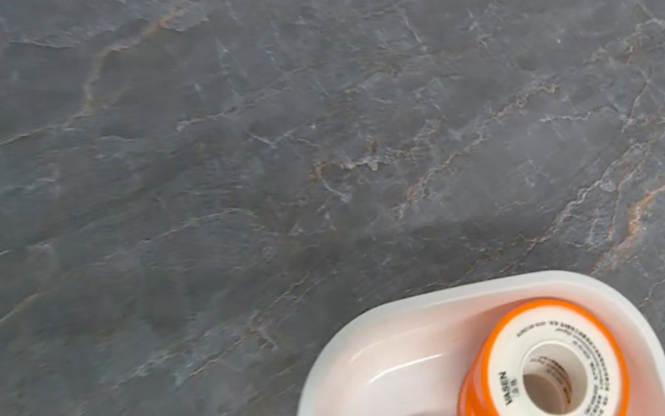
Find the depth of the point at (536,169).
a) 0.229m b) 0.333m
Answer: b
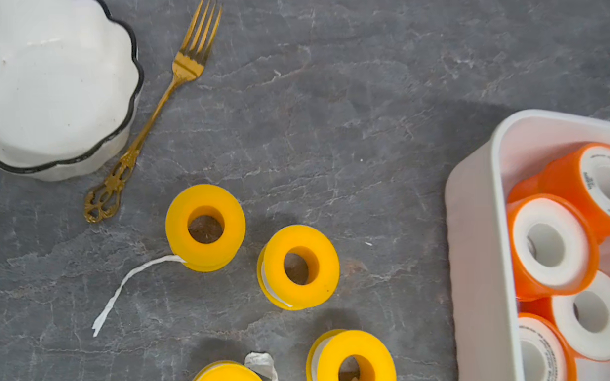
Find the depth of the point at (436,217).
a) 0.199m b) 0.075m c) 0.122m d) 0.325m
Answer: d
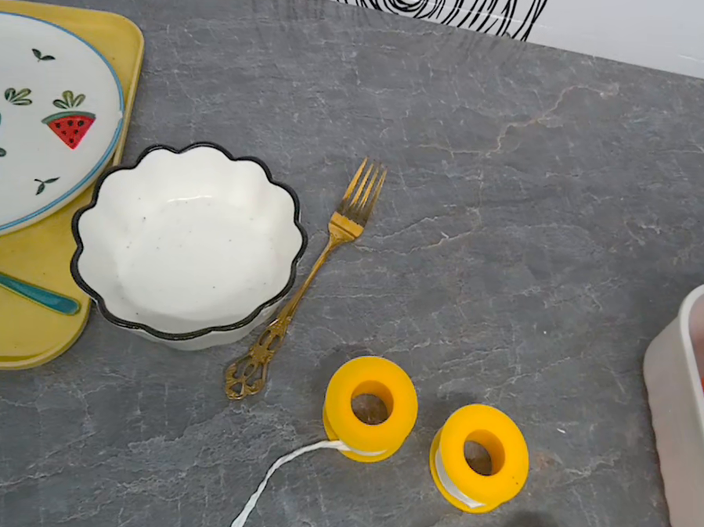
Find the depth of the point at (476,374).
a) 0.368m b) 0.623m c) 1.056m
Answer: a
